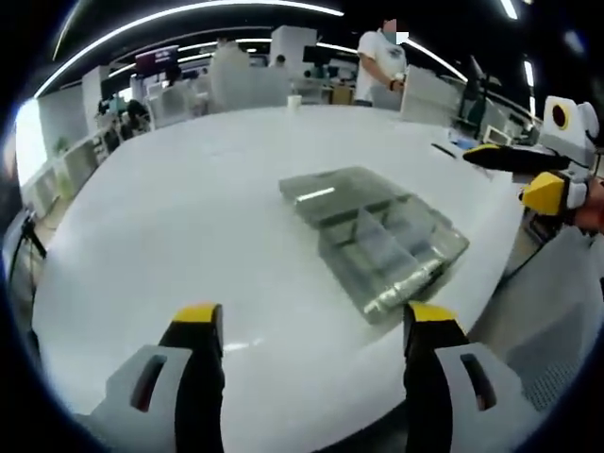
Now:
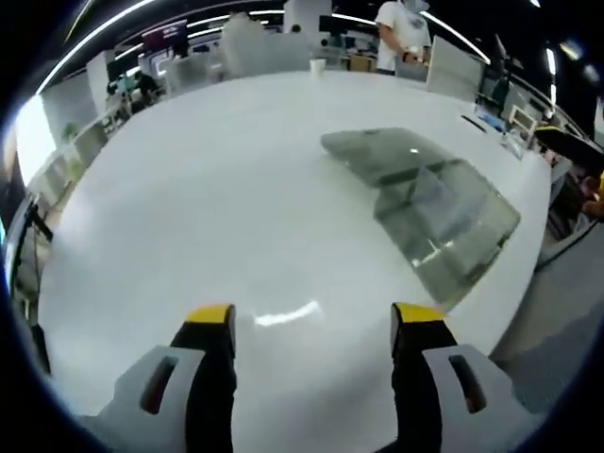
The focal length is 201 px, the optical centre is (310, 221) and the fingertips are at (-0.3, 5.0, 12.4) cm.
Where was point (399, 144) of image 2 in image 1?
[348, 186]
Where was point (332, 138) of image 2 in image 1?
[288, 182]
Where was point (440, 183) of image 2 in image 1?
[377, 223]
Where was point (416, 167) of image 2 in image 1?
[356, 208]
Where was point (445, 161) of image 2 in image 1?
[392, 199]
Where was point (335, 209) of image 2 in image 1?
[285, 248]
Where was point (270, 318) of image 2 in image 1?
[229, 345]
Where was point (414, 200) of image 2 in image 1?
[358, 237]
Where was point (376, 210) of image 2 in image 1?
[319, 249]
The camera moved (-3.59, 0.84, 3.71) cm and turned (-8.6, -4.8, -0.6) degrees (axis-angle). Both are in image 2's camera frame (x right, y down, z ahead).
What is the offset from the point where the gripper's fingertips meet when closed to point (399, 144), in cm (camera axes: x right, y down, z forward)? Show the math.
Match in image 1: (348, 186)
Lens distortion: too large to triangulate
Estimated depth ≈ 25.9 cm
Right of the camera ≈ 13.0 cm
Down from the camera ≈ -11.1 cm
Offset = (right, down, depth) - fingertips = (13.0, -11.1, 25.9) - (-0.3, 5.0, 12.4) = (13.3, -16.1, 13.5) cm
Would closing now pinch that exact spot? no
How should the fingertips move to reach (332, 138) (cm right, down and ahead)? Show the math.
Match in image 1: (288, 182)
Lens distortion: too large to triangulate
Estimated depth ≈ 25.0 cm
Right of the camera ≈ 2.9 cm
Down from the camera ≈ -11.0 cm
Offset = (right, down, depth) - fingertips = (2.9, -11.0, 25.0) - (-0.3, 5.0, 12.4) = (3.2, -16.0, 12.6) cm
Would closing now pinch that exact spot? no
